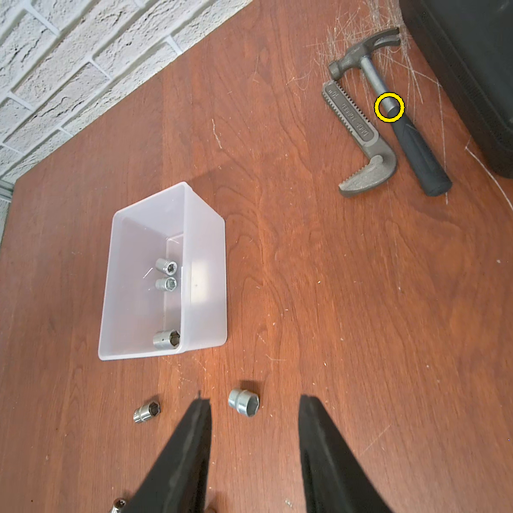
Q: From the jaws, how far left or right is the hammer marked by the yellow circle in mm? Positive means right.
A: 110
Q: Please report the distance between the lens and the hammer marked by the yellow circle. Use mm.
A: 245
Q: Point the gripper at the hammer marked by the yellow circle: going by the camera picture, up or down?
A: up
